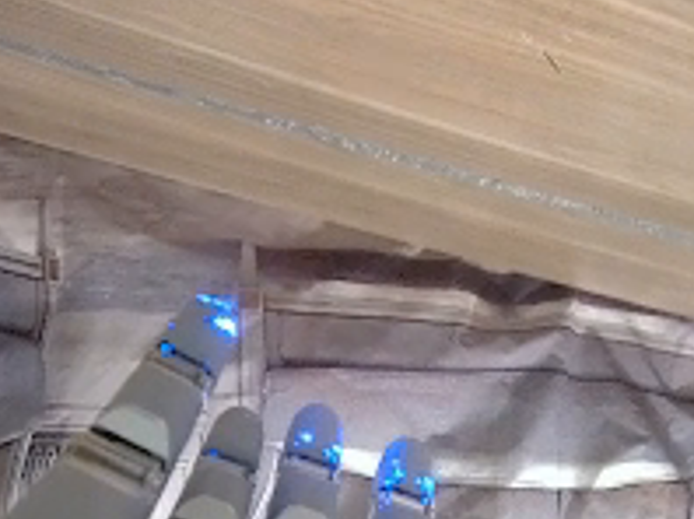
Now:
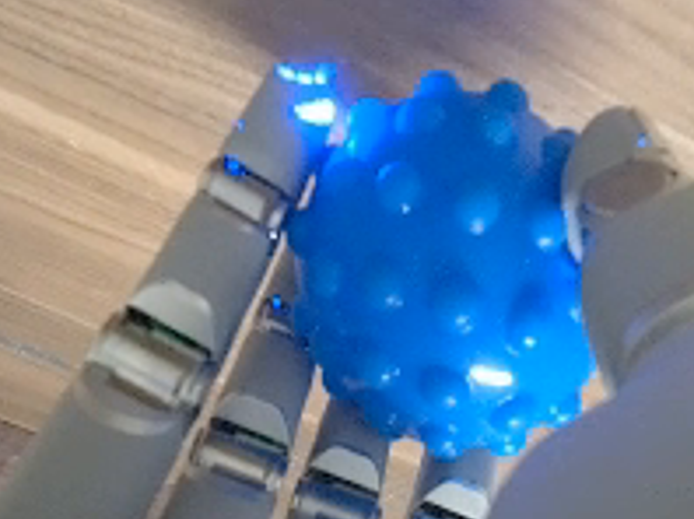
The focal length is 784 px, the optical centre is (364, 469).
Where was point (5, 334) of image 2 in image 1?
[32, 45]
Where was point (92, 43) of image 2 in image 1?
out of view
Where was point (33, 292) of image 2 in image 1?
out of view
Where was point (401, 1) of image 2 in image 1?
out of view
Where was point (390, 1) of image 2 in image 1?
out of view
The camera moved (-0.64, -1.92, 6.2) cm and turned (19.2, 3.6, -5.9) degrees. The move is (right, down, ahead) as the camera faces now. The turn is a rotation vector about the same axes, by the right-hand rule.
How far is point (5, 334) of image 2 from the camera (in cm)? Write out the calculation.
In image 1: (32, 45)
Lens distortion: small, but non-square pixels can throw off triangulation
Depth ~ 46.4 cm
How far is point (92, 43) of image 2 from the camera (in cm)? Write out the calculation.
In image 1: out of view, so can't triangulate
Depth ~ 20.9 cm
